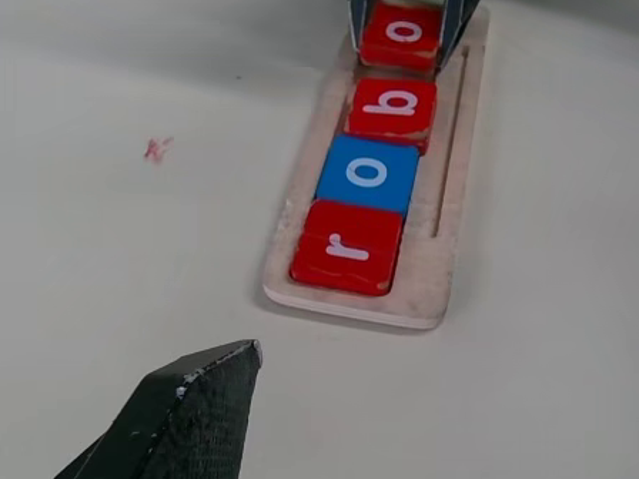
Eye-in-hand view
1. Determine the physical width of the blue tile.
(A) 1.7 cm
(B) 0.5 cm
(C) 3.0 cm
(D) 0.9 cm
C
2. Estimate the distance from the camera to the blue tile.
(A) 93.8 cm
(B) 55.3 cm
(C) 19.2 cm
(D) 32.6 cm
C
